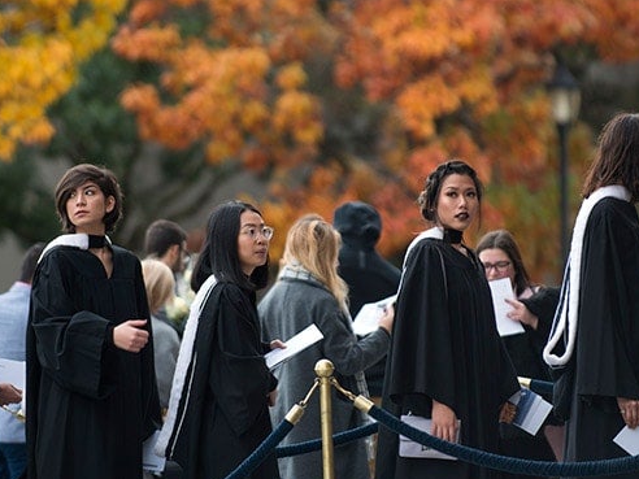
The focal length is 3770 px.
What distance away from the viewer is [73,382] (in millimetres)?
16858

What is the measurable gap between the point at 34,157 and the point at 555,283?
6.81m

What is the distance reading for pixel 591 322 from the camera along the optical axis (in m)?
16.1

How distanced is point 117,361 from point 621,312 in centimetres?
252

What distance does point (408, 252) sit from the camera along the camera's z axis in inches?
686

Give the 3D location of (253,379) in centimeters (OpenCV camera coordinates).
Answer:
(-30, 64, 1727)

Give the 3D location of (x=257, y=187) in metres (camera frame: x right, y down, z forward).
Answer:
(-0.85, -0.72, 52.13)

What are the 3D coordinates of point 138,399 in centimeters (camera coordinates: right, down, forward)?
(-85, 75, 1761)

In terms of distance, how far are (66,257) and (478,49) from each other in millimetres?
21879

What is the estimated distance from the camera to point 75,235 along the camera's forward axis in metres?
17.3

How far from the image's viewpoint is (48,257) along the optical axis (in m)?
17.2

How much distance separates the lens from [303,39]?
40.9 metres

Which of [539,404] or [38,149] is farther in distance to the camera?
[38,149]

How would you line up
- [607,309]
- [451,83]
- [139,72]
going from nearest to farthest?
[607,309], [451,83], [139,72]

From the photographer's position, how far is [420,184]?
3868cm

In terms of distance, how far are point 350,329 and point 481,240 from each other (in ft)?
6.49

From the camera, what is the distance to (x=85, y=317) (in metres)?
16.8

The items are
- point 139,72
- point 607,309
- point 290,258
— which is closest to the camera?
point 607,309

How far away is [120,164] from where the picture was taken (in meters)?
47.5

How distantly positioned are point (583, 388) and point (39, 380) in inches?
110

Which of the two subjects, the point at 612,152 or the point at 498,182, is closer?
the point at 612,152

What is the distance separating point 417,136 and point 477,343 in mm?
23030

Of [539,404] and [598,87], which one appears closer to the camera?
[539,404]
